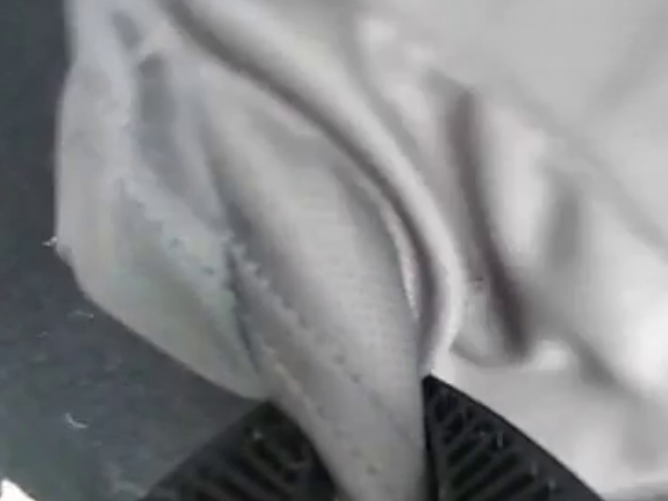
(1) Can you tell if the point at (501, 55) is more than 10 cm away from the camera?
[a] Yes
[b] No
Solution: a
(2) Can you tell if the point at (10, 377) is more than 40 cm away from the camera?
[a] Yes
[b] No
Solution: b
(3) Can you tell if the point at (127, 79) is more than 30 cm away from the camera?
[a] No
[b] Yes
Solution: a
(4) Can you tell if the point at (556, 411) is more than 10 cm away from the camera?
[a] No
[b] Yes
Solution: b
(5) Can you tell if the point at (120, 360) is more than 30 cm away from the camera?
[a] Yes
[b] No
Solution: b
